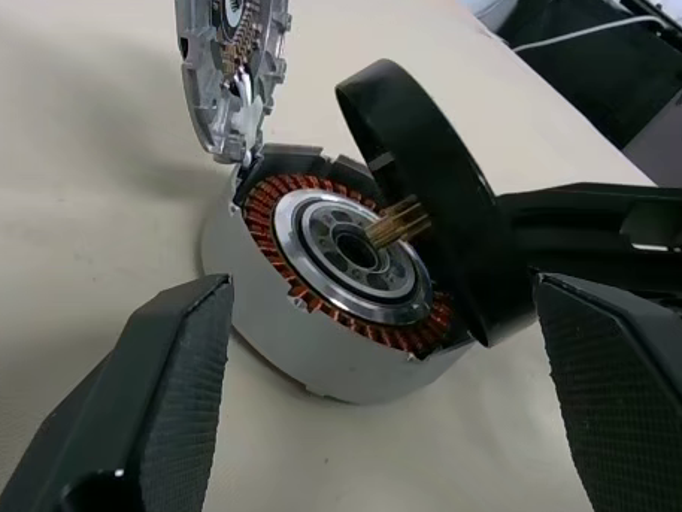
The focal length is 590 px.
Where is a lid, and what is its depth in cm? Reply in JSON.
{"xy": [417, 155], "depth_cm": 15.1}
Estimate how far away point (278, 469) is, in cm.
14.4
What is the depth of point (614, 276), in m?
0.167
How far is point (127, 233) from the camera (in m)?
0.175
